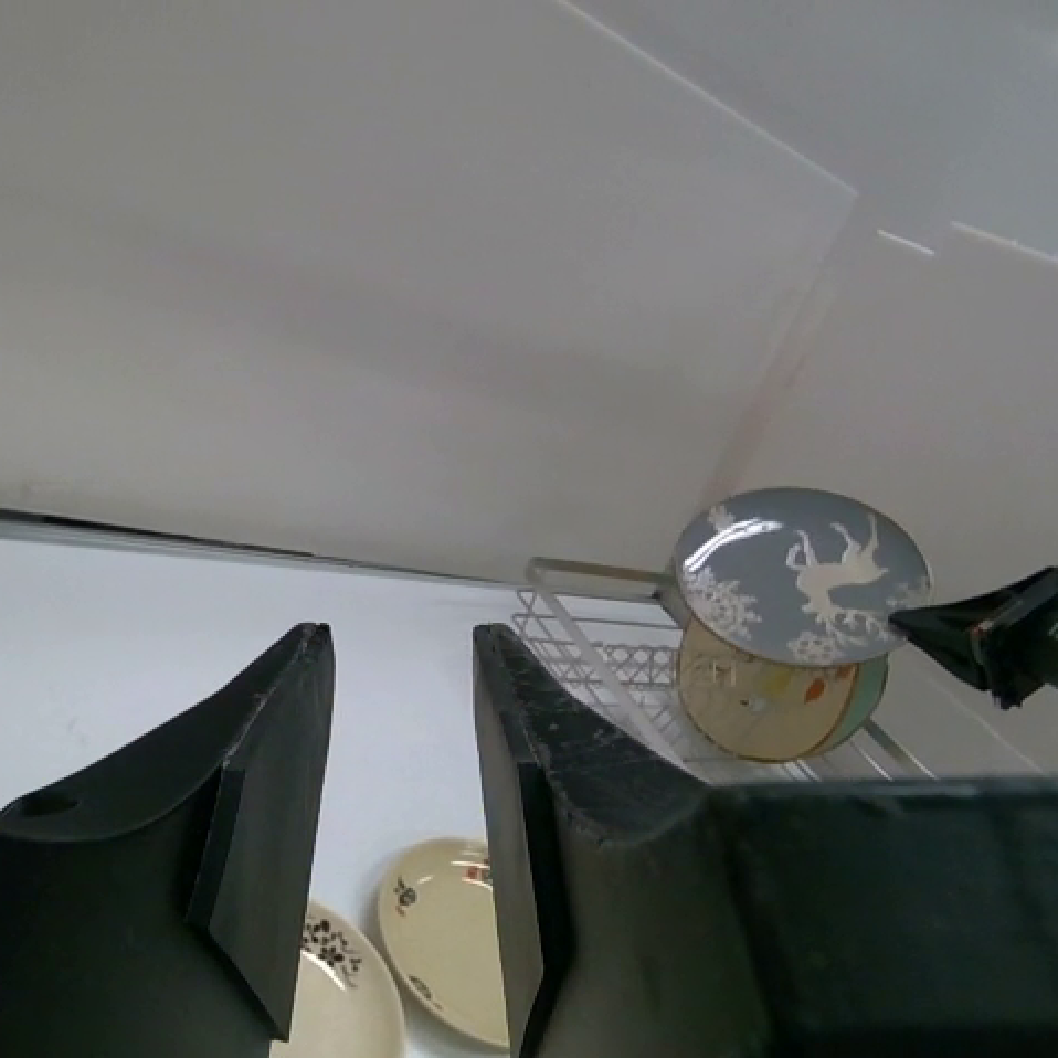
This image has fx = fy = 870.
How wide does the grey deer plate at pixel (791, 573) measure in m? Something like 0.202m.
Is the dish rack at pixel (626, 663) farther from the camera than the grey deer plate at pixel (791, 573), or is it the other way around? The dish rack.
